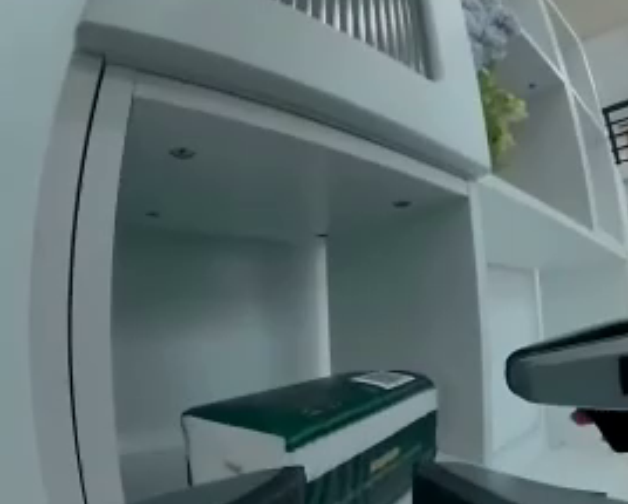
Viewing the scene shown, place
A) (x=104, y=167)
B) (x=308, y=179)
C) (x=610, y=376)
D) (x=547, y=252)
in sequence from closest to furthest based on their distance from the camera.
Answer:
(x=610, y=376) → (x=104, y=167) → (x=308, y=179) → (x=547, y=252)

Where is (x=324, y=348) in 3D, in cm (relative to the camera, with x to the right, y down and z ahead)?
(1.3, 12.6, 45.3)

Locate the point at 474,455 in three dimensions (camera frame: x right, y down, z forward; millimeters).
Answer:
(132, 169, 246)

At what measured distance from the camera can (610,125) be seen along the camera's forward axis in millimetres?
3479

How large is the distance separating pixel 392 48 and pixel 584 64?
35.90 inches

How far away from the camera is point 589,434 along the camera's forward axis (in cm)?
70.8

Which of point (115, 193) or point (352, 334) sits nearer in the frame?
point (115, 193)

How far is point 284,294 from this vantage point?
43.9 cm

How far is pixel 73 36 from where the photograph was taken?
0.140 m

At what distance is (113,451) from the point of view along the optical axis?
0.401 ft

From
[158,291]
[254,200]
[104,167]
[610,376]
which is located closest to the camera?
[610,376]

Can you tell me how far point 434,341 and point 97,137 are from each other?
28.9 cm

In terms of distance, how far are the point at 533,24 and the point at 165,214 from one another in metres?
0.813

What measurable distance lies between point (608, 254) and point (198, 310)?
0.755 m

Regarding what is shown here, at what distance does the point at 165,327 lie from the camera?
1.169 feet

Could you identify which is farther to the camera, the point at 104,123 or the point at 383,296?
the point at 383,296

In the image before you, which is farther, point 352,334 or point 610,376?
point 352,334

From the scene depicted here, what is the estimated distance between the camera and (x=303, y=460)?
0.451 ft

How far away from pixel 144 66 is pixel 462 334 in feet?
0.943

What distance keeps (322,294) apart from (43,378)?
0.371m

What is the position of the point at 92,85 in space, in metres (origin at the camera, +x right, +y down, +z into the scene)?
(-0.102, -0.078, 0.147)

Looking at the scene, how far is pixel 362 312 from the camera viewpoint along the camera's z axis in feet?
1.292

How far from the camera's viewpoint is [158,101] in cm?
16.5
